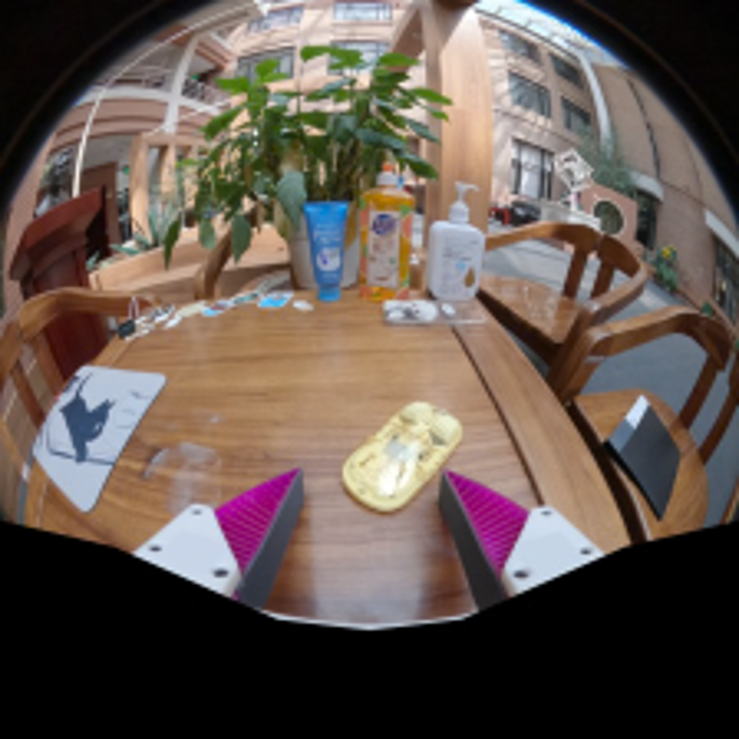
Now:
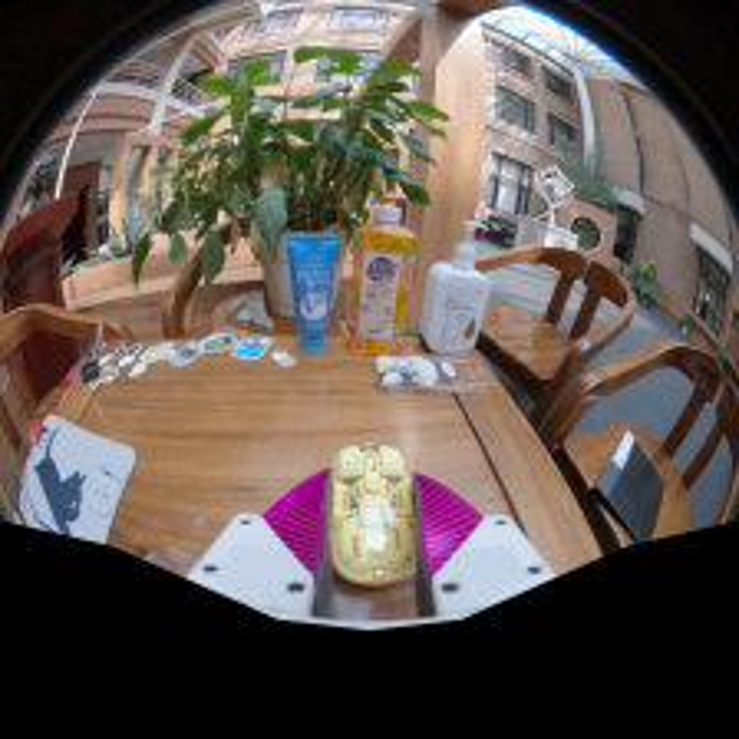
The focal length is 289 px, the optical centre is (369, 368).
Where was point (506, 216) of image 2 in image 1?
[529, 201]
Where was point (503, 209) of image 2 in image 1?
[526, 194]
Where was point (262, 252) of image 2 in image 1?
[286, 230]
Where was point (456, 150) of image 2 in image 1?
[467, 133]
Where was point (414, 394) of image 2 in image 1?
[415, 327]
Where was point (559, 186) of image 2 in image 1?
[578, 170]
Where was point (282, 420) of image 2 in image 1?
[297, 346]
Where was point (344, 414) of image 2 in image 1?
[352, 340]
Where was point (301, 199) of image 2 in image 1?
[321, 183]
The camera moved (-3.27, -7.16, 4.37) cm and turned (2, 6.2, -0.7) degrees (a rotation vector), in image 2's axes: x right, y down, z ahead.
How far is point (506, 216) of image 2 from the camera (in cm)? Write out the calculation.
Match in image 1: (529, 201)
Lens distortion: too large to triangulate
Estimated depth ~ 534.2 cm
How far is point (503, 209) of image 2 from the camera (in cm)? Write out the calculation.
Match in image 1: (526, 194)
Lens distortion: too large to triangulate
Estimated depth ~ 557.8 cm
